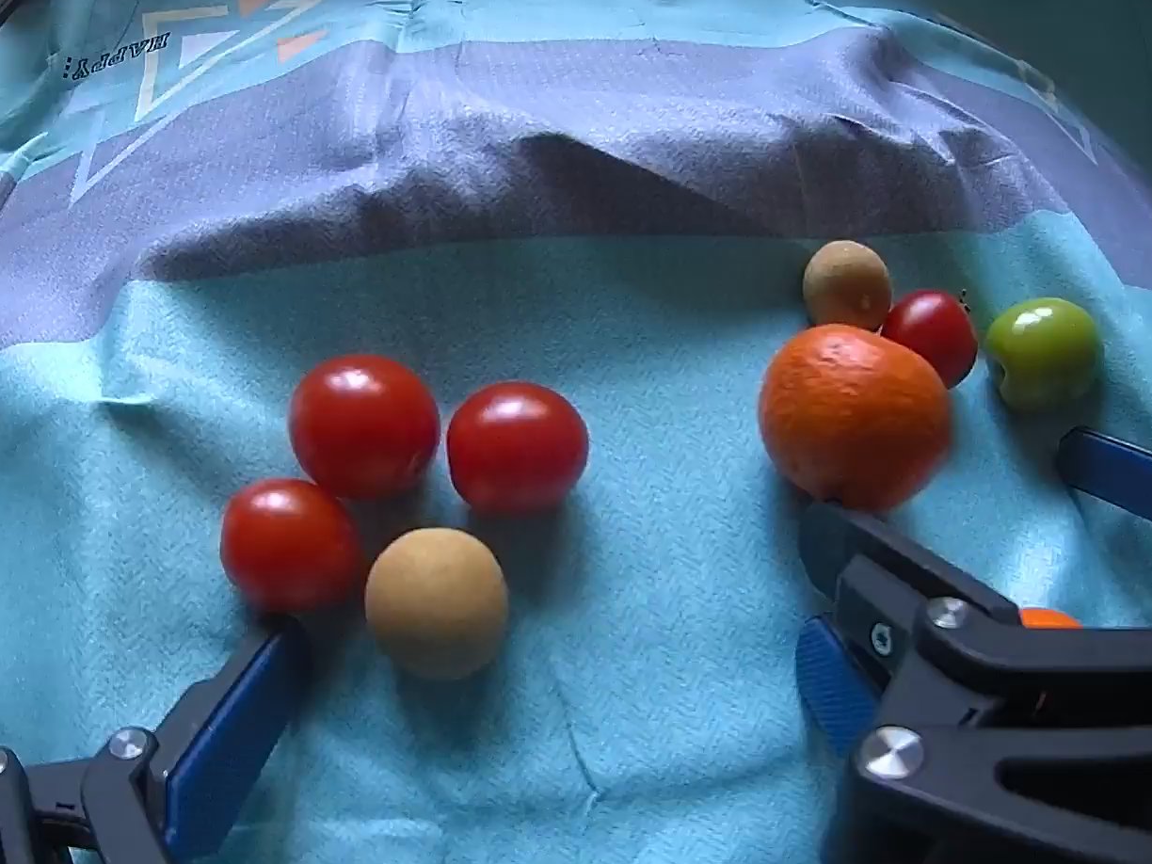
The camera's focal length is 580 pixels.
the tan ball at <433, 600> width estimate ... 2.5 centimetres
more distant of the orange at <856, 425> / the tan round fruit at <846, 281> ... the tan round fruit
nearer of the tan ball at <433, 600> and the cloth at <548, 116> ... the tan ball
